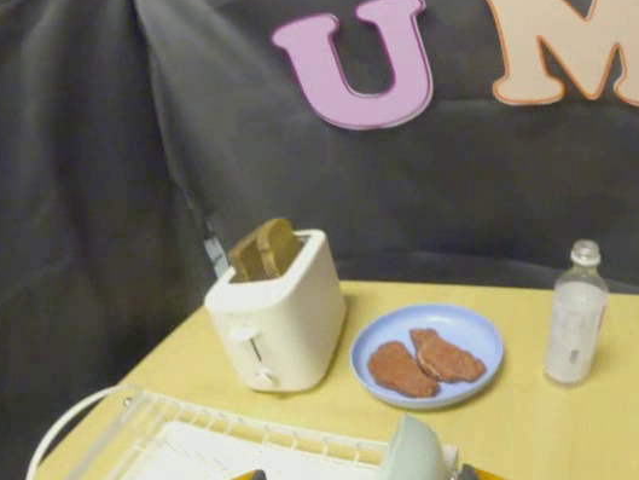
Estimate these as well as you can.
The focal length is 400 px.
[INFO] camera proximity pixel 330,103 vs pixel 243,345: pixel 243,345
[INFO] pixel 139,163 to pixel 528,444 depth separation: 21.4 in
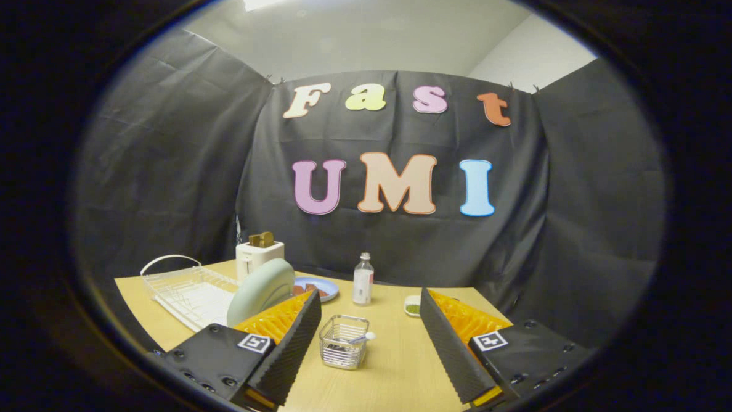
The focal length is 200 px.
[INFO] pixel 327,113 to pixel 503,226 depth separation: 13.6 in
